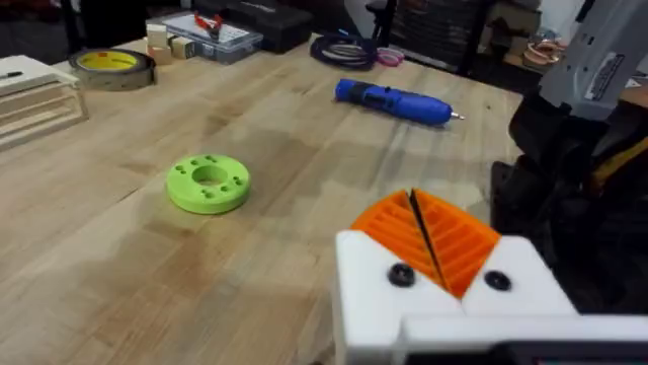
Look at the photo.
What gripper opening do I need for the bright green disc? Roughly is fine. Write numbers in words.
Answer:
nine centimetres
Measure longest side of the blue screwdriver. Roughly is fine. Write numbers in words.
Answer:
twenty-five centimetres
Width across the blue screwdriver, please. Roughly is fine. Write numbers in words.
Answer:
four centimetres
What's the depth to the blue screwdriver? Roughly is fine. Write numbers in words.
Answer:
sixty-two centimetres
Find which of the tape roll near x=111, y=69 and the bright green disc lies farther from the camera.
Answer:
the tape roll
